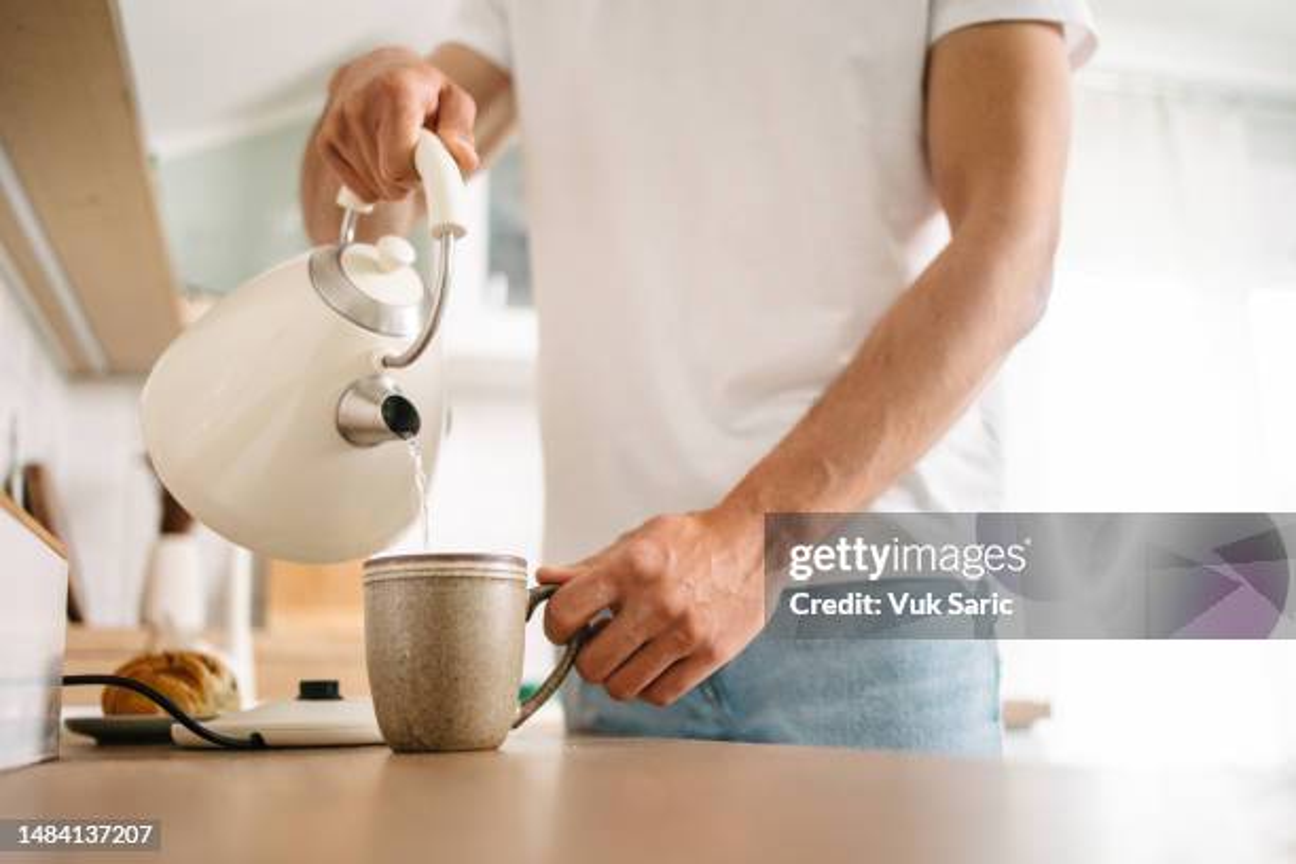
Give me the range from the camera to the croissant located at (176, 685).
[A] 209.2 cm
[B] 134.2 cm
[B]

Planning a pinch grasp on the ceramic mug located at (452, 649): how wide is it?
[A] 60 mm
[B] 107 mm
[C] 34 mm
[B]

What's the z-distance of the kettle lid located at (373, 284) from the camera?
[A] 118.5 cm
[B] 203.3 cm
[A]

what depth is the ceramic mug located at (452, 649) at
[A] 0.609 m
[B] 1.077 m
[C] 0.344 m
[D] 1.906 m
[B]

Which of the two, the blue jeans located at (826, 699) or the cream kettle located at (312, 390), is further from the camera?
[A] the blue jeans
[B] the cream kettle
[A]

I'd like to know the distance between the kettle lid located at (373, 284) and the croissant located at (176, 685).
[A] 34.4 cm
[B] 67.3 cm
[A]

